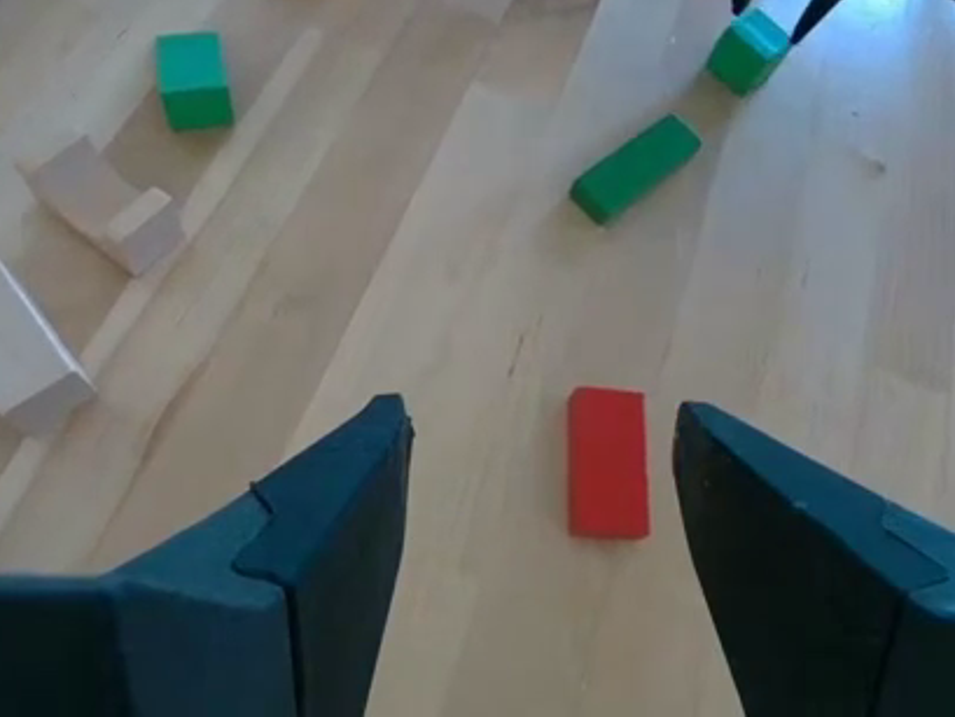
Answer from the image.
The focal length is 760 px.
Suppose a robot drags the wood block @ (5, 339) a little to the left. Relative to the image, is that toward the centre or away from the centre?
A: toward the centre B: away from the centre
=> B
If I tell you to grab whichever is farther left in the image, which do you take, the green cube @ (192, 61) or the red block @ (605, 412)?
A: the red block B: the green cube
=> B
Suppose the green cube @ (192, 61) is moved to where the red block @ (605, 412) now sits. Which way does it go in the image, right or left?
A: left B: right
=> B
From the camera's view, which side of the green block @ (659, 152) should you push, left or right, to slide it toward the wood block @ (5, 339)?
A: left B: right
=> B
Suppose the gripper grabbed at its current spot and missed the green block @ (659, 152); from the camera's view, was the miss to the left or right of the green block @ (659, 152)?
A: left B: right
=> A
